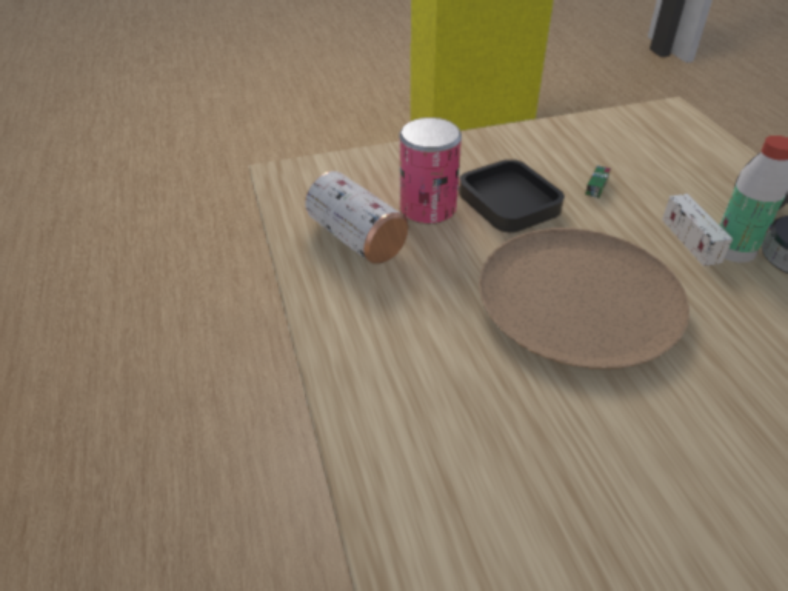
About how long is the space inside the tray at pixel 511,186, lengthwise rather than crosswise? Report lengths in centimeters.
10 cm
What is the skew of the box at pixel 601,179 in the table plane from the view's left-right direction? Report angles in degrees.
63°
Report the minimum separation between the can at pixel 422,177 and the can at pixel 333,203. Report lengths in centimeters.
4 cm
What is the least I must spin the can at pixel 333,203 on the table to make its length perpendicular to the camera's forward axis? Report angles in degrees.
49°
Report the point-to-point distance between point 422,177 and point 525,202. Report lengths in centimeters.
15 cm
